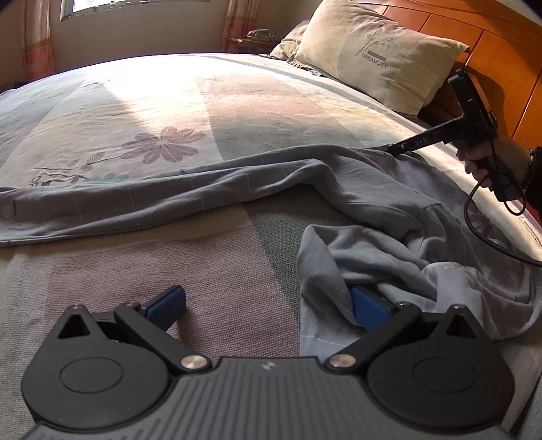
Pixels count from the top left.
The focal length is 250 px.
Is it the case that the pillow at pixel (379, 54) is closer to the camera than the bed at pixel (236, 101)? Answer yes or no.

No.

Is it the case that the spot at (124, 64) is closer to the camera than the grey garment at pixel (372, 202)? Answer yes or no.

No.

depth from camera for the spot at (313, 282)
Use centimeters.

15 centimeters.

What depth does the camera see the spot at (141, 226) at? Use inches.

7 inches.

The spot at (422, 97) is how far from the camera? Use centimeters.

59 centimeters.

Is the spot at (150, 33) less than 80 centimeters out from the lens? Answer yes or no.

No.

